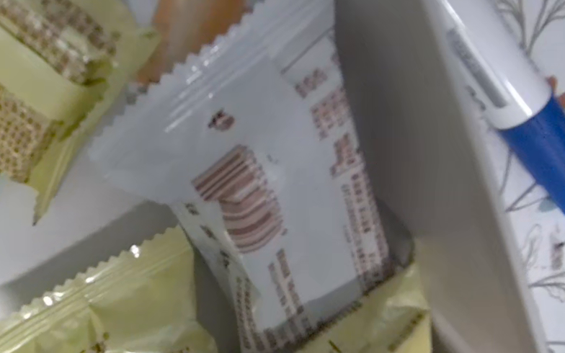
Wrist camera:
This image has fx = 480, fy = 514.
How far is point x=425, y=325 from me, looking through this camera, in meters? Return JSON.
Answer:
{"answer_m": 0.113}
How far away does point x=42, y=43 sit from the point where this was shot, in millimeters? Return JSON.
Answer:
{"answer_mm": 82}
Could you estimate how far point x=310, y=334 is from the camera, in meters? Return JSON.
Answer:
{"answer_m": 0.119}
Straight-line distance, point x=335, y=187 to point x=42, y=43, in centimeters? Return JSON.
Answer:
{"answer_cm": 6.1}
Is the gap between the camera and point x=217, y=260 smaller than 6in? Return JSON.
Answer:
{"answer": true}
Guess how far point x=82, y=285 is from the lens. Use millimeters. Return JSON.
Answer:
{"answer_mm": 108}
